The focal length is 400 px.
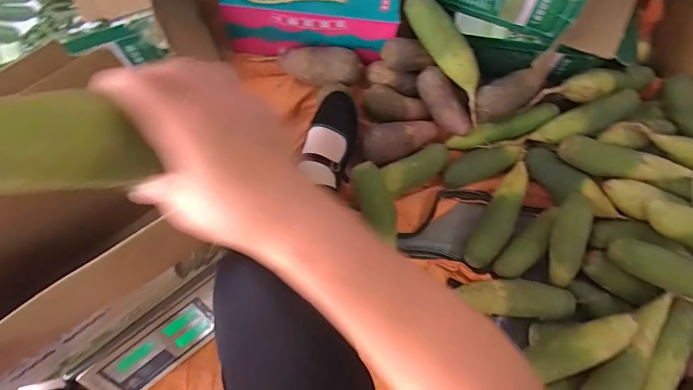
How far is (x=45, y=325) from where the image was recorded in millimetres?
382

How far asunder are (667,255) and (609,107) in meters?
0.270

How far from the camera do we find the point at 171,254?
1.432ft

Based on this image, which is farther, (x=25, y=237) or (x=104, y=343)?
(x=104, y=343)

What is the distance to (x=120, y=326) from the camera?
561 millimetres

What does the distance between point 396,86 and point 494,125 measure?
8.11 inches

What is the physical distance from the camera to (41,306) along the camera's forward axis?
35.7 cm

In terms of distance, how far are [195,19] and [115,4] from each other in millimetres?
286

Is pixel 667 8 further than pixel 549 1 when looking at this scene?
Yes

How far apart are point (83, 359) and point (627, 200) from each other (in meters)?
0.889

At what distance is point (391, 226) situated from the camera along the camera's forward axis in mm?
693

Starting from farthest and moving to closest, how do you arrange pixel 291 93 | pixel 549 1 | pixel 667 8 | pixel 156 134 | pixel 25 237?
pixel 667 8 > pixel 291 93 > pixel 549 1 > pixel 25 237 > pixel 156 134

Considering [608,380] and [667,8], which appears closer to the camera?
[608,380]

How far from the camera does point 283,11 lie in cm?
74.7

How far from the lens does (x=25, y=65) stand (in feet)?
1.014

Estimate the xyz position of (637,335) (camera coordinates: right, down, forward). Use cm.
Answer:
(43.1, 20.8, 60.9)

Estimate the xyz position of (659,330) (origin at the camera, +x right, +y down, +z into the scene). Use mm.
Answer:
(487, 211, 640)

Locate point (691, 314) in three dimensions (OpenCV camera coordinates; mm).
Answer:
(541, 187, 646)

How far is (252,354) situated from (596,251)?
0.618 metres

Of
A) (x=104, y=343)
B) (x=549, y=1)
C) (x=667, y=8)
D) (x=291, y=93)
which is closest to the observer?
(x=104, y=343)

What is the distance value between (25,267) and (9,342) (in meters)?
0.179

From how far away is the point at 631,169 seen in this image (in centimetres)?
67.4

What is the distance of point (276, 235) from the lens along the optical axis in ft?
0.660
